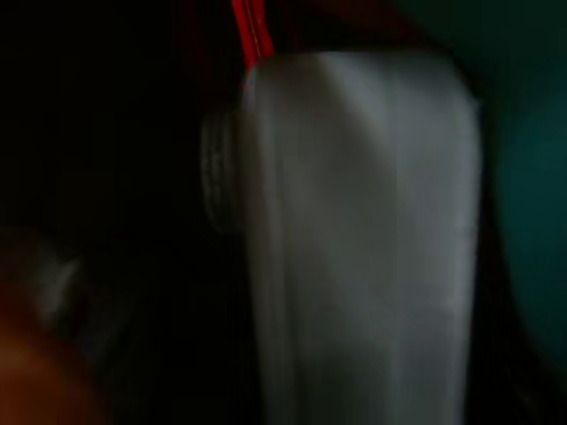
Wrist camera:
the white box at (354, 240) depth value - 6 centimeters
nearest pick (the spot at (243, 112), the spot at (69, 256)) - the spot at (243, 112)
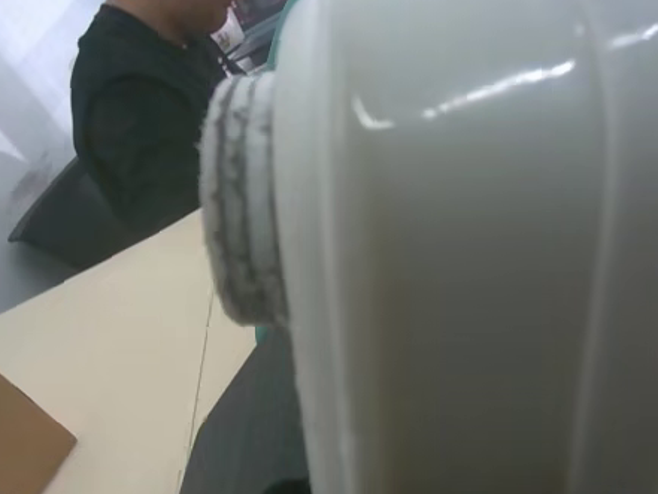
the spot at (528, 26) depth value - 6 centimeters
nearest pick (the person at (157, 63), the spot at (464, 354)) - the spot at (464, 354)
